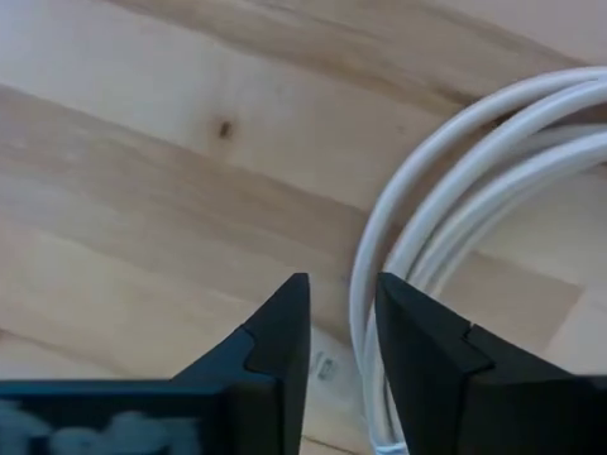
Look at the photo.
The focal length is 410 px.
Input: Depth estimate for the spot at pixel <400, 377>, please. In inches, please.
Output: 3.4 inches
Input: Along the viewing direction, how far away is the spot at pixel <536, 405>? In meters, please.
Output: 0.044 meters
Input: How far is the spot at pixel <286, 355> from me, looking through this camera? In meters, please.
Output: 0.065 meters
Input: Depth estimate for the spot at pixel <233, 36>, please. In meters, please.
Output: 0.109 meters
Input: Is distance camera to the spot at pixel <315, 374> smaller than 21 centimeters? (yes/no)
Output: yes
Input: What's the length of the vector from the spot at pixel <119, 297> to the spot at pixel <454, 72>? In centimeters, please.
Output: 12.9 centimeters
